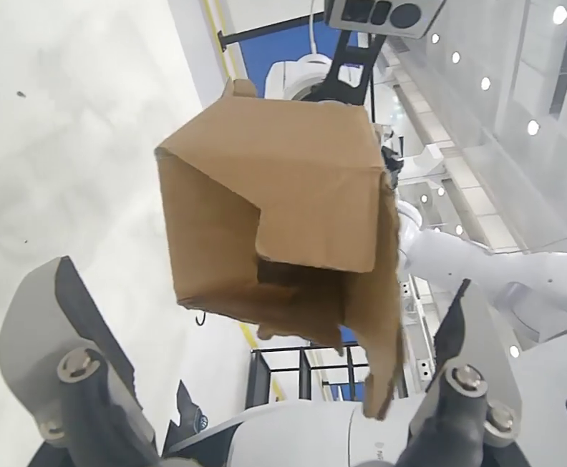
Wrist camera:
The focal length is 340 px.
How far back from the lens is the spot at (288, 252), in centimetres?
12.6 centimetres
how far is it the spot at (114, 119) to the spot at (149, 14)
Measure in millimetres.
196 millimetres
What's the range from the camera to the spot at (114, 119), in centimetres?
35.3 centimetres
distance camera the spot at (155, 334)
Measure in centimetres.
37.6 centimetres
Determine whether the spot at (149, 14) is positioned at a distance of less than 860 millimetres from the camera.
Yep
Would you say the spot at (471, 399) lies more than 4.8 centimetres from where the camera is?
Yep
